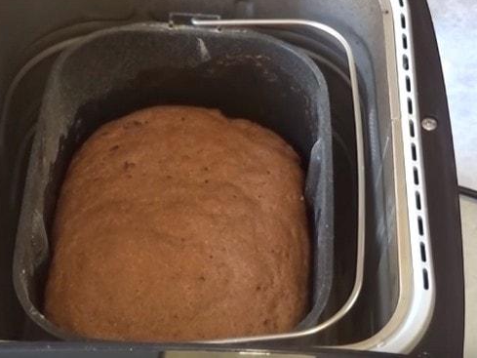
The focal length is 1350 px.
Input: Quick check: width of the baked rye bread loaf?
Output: 13.5 cm.
